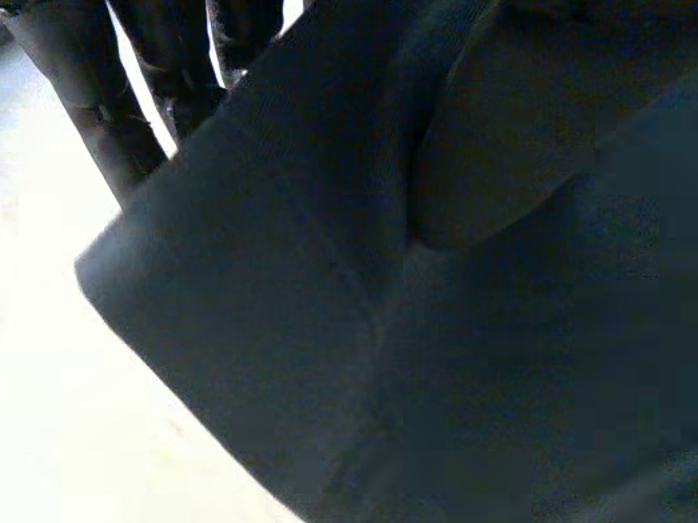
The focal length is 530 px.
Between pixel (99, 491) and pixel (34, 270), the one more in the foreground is pixel (99, 491).
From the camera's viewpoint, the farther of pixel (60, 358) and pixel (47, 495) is pixel (60, 358).
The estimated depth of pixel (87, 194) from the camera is 86.4 centimeters.
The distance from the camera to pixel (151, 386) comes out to 63.5 centimeters.
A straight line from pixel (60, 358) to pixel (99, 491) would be 21.1 centimeters long.
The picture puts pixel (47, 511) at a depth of 58.3 centimeters.
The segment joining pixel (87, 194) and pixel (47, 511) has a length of 50.2 centimeters.
